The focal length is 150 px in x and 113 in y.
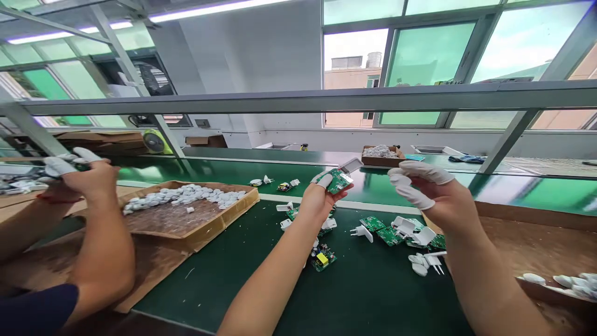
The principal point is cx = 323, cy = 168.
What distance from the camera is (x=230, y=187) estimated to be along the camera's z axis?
1.888 feet

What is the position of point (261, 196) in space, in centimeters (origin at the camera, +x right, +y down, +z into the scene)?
(-24.7, 14.7, 57.8)

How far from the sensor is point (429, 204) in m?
0.149

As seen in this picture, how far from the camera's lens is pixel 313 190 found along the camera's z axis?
0.782 ft

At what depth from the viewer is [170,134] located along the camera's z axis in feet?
3.644

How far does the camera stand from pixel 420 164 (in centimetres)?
15.3

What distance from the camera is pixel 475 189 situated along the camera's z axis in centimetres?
87.0

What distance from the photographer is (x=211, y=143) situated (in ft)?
9.049

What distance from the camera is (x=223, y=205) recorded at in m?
0.510

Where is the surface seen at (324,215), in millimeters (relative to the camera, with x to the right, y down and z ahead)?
(0, 102, 237)

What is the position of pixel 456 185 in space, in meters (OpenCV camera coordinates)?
(0.130, 0.023, 0.144)

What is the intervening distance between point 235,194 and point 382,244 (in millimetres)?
521

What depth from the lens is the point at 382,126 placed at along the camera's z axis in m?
2.302

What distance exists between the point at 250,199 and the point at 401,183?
0.486 m

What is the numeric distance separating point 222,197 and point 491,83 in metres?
0.843
